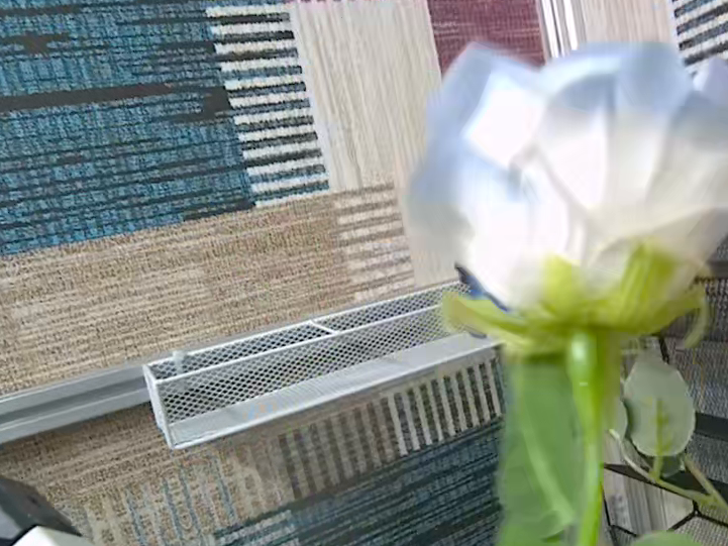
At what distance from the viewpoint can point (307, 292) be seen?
0.667 meters

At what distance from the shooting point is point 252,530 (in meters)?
0.639

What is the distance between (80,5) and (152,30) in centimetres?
5.0

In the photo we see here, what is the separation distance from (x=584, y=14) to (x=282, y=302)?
427mm

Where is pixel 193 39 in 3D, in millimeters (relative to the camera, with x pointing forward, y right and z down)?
(644, -132, -176)

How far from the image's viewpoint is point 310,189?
2.204ft

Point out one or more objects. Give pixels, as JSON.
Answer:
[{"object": "white rose", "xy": [582, 170]}]

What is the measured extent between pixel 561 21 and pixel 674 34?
0.152 m

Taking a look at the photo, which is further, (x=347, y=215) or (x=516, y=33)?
(x=516, y=33)

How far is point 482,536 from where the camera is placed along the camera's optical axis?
0.717 m

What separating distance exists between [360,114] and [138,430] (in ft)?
1.092

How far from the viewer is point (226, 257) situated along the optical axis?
2.114ft

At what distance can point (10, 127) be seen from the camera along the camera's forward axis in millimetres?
598

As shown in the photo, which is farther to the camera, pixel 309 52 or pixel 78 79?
pixel 309 52

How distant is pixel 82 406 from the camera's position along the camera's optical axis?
580 millimetres

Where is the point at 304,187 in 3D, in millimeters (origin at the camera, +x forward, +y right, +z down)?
(670, -48, -70)

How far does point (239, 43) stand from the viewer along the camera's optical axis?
25.85 inches

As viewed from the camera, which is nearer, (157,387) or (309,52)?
(157,387)
